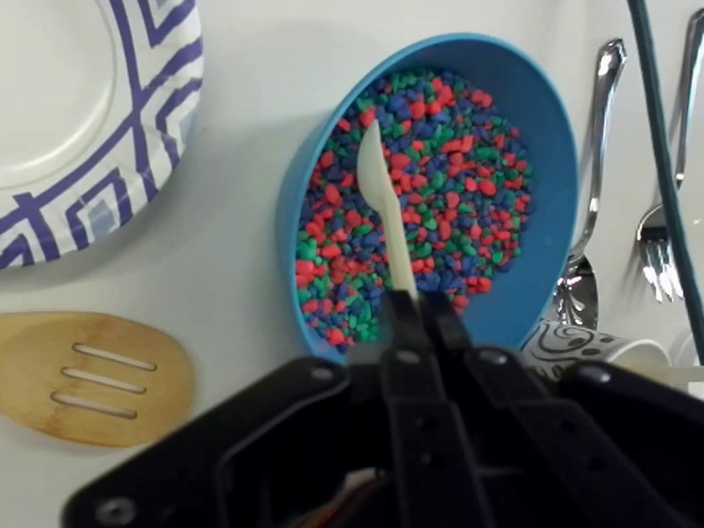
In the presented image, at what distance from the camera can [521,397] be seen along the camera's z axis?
0.378ft

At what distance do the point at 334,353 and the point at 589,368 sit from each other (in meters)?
0.180

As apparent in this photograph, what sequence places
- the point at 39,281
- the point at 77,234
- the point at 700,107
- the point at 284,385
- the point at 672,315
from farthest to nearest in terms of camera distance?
the point at 672,315
the point at 700,107
the point at 39,281
the point at 77,234
the point at 284,385

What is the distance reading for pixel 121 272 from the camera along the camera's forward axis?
0.875 ft

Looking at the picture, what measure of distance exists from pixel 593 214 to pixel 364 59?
0.702ft

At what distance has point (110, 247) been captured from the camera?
261 mm

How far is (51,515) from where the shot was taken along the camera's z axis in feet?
0.901

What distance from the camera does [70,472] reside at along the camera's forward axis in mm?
275

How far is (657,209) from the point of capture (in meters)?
0.494

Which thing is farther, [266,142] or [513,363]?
[266,142]

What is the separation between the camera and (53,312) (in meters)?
0.251

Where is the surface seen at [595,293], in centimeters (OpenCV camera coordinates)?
(17.4, 2.2, 45.9)

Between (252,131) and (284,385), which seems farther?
(252,131)

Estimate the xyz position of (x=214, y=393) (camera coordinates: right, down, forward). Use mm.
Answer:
(-71, 67, 310)

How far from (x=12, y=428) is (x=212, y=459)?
20.8cm

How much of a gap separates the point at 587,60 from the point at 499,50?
0.159 meters

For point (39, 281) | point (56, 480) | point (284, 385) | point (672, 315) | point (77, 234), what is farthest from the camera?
point (672, 315)

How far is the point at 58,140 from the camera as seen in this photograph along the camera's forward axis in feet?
0.773

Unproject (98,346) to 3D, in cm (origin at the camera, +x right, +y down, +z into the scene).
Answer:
(-11.3, 3.7, 26.4)

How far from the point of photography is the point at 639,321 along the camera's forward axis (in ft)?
1.730

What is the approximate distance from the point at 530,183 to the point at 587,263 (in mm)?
142

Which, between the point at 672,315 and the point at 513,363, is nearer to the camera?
the point at 513,363

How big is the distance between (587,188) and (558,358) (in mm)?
167
